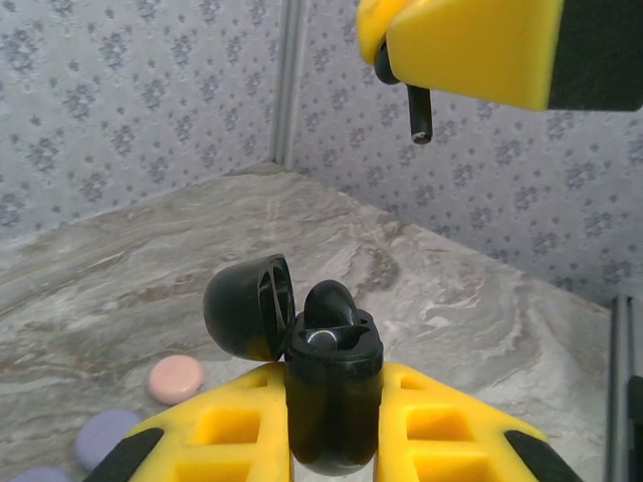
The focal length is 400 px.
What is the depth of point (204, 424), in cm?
6.5
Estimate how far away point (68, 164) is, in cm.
56.3
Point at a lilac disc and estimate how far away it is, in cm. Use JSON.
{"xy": [98, 436], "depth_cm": 30.9}
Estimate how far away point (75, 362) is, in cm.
38.3
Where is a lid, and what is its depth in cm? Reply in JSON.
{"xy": [248, 300], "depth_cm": 7.6}
